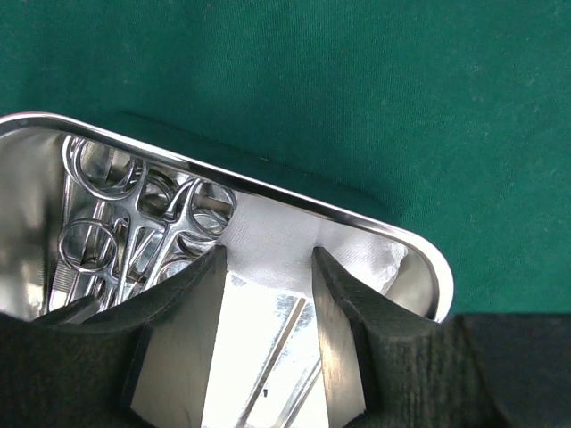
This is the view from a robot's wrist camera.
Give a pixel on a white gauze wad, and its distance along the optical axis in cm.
x=277, y=235, 14.1 cm
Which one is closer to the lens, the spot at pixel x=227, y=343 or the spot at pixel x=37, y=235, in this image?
spot at pixel x=37, y=235
